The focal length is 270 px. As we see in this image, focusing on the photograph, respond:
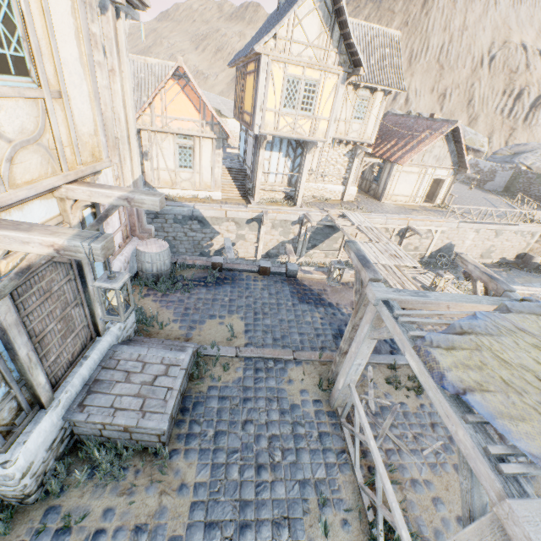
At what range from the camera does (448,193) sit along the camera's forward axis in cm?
2186

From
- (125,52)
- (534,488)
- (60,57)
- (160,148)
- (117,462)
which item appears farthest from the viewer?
(160,148)

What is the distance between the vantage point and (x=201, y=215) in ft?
47.8

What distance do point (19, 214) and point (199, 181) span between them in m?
13.0

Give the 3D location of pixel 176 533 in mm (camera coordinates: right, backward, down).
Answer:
(-1334, -3828, 3726)

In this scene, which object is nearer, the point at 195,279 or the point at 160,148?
the point at 195,279

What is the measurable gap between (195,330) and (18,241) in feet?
16.2

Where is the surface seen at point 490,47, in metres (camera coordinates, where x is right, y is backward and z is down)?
(47.57, -58.44, -48.12)

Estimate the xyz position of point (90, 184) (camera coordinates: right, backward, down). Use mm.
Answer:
(-2560, -3855, -1223)

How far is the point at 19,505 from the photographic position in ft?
12.6

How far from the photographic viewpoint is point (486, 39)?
59469 mm

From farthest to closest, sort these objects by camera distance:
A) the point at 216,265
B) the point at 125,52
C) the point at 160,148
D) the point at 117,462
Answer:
the point at 160,148
the point at 216,265
the point at 125,52
the point at 117,462

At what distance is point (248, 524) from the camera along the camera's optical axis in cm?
402

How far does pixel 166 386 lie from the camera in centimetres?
488

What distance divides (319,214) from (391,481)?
1358cm

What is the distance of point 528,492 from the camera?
2.18 m

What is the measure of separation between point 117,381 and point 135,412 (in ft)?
2.48

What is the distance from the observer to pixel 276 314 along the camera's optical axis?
8.10 meters

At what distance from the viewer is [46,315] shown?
390cm

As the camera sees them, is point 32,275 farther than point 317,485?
No

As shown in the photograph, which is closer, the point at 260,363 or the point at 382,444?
the point at 382,444

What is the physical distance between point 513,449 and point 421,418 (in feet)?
13.2

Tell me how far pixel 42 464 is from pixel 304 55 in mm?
15326
